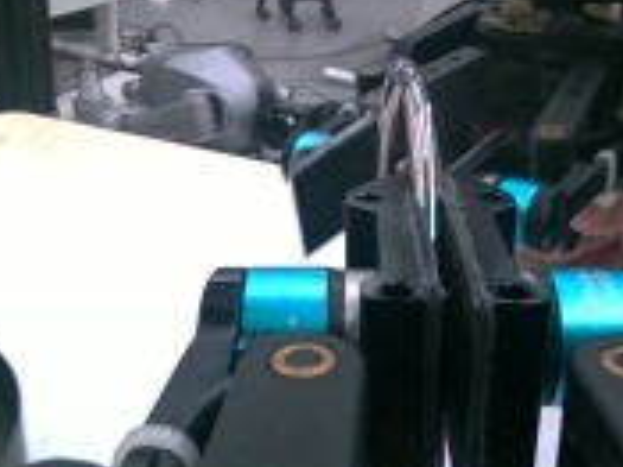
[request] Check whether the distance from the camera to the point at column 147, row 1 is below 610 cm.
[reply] yes
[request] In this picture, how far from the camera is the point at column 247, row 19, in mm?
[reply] It's roughly 3491 mm from the lens.
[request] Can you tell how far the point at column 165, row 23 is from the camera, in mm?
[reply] It's roughly 3137 mm from the lens.
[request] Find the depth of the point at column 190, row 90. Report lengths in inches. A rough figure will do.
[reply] Roughly 77 in from the viewpoint.
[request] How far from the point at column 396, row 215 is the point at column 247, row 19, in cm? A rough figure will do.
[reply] Around 354 cm.
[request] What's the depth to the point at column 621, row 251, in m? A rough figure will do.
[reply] I'd say 0.26 m.
